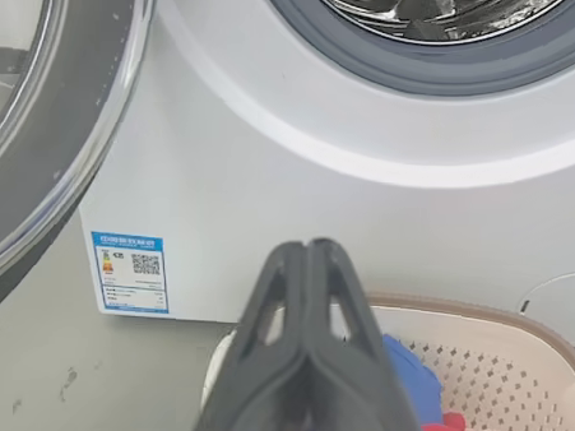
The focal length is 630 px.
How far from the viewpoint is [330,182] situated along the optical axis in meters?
0.554

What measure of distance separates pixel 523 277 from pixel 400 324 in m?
0.146

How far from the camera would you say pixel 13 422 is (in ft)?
2.030

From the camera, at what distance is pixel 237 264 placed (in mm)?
626

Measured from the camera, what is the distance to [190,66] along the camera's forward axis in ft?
1.629

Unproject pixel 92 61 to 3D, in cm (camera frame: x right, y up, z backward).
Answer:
(-10.2, 8.1, -33.7)

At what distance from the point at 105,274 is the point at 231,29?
0.964 feet

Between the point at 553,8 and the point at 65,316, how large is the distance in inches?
23.39

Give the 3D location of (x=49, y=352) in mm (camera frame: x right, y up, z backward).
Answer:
(-254, -147, -688)

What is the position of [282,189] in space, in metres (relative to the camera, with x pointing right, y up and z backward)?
(-0.004, 0.024, -0.564)

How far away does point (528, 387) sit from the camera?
0.542 metres

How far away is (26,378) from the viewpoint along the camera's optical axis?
66.1cm

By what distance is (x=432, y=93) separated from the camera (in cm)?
51.3

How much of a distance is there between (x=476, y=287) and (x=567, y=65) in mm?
239

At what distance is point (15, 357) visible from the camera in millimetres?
679

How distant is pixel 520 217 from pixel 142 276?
37.6 cm

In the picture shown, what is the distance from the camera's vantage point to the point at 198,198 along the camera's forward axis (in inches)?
22.75
